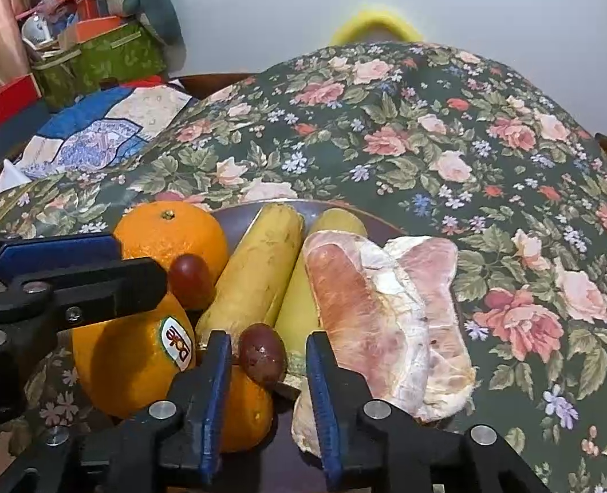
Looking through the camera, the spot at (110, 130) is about 750 millimetres away.
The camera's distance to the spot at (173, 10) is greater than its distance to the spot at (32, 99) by 461 millimetres.
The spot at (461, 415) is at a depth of 140 millimetres.
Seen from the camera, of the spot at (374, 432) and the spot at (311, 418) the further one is the spot at (311, 418).
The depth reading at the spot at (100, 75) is 1136 millimetres.
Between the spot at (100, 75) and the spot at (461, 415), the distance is 1537 millimetres.
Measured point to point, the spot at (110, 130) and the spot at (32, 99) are 354 millimetres apart.
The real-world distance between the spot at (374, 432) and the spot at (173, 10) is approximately 1668 millimetres.
